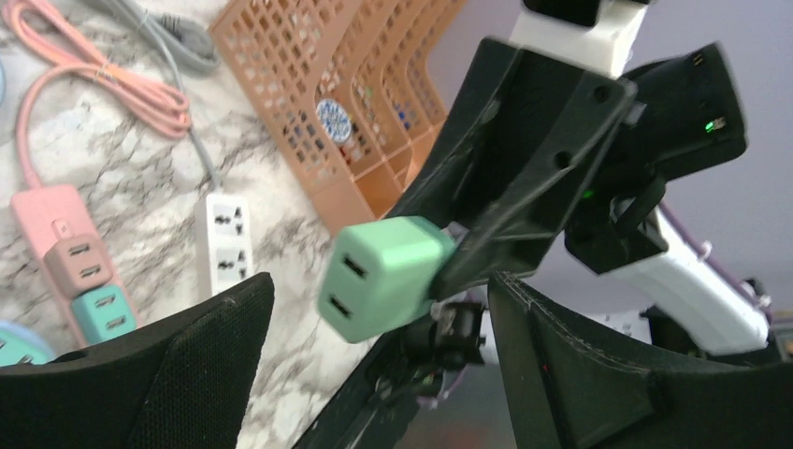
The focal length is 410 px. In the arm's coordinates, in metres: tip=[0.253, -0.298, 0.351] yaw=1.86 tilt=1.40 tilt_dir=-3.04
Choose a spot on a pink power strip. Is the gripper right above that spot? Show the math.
Pink power strip: at (50, 212)
Where the gripper would land: (380, 279)
Error right in the image ~ -0.079 m
Error up in the image ~ 0.107 m
Image right, in the arm's axes = (cos(yaw), sin(yaw)) = (cos(1.86), sin(1.86)) = (-0.285, 0.958)
Image up, in the arm's axes = (-sin(yaw), cos(yaw)) = (-0.958, -0.285)
Move = error right * image right + error up * image up = -0.079 * (-0.285, 0.958) + 0.107 * (-0.958, -0.285) = (-0.080, -0.106) m
Target = tip + move = (0.253, -0.298) + (-0.080, -0.106) = (0.173, -0.404) m
Distance to move = sqrt((-0.080)**2 + (-0.106)**2) = 0.133 m
Lined up (within 0.02 m)? 0.133 >= 0.02, so no
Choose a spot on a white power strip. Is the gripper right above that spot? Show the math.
White power strip: at (223, 243)
Where the gripper would land: (380, 279)
Error right in the image ~ 0.065 m (as if seen from straight overhead; perspective puts the point's pixel left of the landing spot)
Error up in the image ~ 0.124 m
Image right, in the arm's axes = (cos(yaw), sin(yaw)) = (cos(1.86), sin(1.86)) = (-0.285, 0.958)
Image up, in the arm's axes = (-sin(yaw), cos(yaw)) = (-0.958, -0.285)
Move = error right * image right + error up * image up = 0.065 * (-0.285, 0.958) + 0.124 * (-0.958, -0.285) = (-0.137, 0.027) m
Target = tip + move = (0.253, -0.298) + (-0.137, 0.027) = (0.116, -0.271) m
Distance to move = sqrt((-0.137)**2 + 0.027**2) = 0.140 m
Lined up (within 0.02 m)? 0.140 >= 0.02, so no
